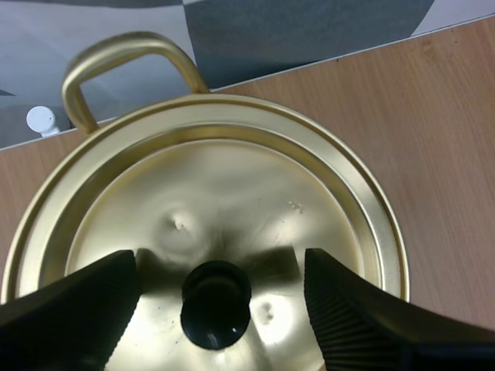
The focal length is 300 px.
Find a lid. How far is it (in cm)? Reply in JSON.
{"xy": [195, 179], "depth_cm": 13.6}
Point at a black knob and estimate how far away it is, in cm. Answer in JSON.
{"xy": [215, 316], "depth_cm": 10.3}
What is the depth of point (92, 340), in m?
0.090
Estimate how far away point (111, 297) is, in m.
0.101
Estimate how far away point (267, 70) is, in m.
0.207
